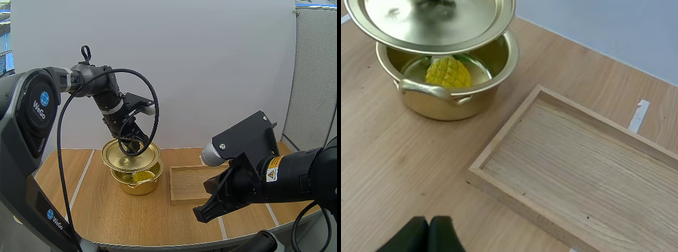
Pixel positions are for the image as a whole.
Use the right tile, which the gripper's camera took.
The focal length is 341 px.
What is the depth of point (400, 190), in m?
0.359
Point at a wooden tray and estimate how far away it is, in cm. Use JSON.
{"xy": [607, 167], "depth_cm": 38.3}
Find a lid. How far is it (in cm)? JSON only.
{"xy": [398, 5], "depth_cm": 32.6}
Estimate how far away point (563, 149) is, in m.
0.394
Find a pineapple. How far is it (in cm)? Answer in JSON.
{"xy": [448, 72], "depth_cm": 39.0}
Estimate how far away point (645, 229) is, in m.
0.341
